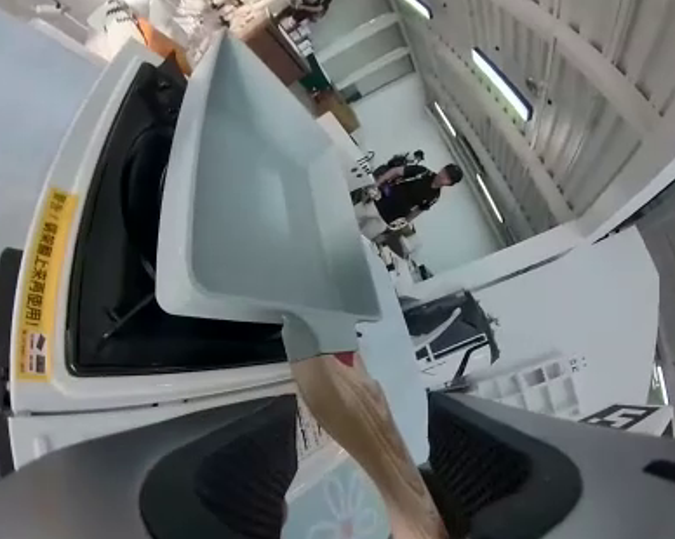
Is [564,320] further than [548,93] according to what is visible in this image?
Yes

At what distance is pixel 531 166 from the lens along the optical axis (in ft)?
9.061

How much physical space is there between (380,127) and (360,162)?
2.177 meters

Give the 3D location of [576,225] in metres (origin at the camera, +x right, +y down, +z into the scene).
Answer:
(2.450, -0.470, 2.056)

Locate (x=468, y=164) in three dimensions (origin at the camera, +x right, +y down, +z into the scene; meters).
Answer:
(2.620, -2.154, 4.694)

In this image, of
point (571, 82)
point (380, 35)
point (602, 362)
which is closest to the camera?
point (571, 82)

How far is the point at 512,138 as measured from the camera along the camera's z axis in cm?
295.2

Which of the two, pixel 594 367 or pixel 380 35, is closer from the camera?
pixel 594 367

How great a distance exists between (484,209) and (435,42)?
3346 mm

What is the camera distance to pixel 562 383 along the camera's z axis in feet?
7.846

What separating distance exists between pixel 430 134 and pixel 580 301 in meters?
4.196

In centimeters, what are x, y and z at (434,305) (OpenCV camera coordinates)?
(99.5, 37.3, 257.9)

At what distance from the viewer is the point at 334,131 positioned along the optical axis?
3.522m

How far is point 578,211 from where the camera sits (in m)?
2.314

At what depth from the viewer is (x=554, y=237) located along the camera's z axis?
2.185 m

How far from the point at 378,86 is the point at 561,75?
463.2 centimetres

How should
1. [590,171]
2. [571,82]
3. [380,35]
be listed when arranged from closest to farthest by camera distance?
[571,82] < [590,171] < [380,35]

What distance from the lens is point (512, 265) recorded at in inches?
93.29

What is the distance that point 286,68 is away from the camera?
2633 mm

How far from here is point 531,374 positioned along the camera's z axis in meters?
2.589

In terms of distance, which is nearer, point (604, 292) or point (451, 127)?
point (604, 292)

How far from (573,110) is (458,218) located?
10.675ft

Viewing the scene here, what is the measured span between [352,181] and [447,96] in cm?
311.2
